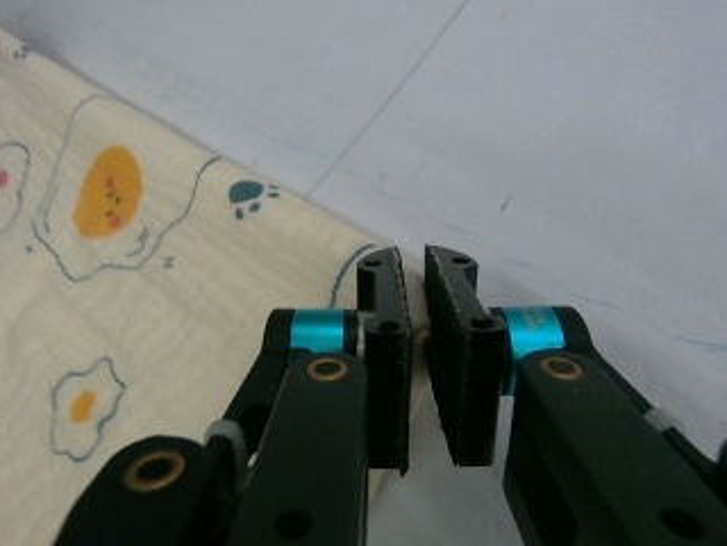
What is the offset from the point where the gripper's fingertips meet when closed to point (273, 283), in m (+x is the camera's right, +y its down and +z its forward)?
(-0.032, -0.004, 0.017)

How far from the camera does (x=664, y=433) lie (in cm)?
6.2

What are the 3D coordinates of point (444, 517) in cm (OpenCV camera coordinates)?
(1.7, 5.1, 10.3)

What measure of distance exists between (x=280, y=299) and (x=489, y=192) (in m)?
0.062

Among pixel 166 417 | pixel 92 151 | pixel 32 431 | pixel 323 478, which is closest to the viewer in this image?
pixel 323 478

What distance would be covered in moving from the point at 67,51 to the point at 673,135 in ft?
0.921

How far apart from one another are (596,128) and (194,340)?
4.82 inches

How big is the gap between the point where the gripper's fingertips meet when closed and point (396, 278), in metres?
0.020

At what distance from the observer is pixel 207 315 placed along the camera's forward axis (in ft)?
0.457

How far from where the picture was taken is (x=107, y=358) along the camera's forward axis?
153mm

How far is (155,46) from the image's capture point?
22.7cm

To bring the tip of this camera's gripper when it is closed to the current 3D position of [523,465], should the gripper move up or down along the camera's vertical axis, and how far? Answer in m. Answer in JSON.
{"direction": "down", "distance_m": 0.021}

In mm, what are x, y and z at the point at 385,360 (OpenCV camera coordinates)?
(3, 13, 76)

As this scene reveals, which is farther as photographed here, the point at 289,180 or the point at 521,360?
the point at 289,180

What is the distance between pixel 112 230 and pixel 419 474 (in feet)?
0.454

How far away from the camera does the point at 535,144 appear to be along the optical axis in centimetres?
13.4

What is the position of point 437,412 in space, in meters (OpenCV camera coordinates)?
(0.014, 0.027, 0.094)

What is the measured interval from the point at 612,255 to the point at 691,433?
40mm

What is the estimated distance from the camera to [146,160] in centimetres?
18.1

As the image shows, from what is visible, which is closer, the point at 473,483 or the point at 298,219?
the point at 473,483

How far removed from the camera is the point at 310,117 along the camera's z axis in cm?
16.9

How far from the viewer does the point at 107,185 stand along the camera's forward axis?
187 mm

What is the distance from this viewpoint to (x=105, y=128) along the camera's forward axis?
7.74 inches

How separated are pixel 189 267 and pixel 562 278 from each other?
0.107m

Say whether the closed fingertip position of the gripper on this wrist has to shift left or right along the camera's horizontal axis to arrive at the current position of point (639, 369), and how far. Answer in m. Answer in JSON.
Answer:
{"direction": "right", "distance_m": 0.049}

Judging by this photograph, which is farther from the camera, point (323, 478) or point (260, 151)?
point (260, 151)

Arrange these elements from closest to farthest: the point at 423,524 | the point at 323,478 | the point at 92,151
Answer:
the point at 323,478
the point at 423,524
the point at 92,151
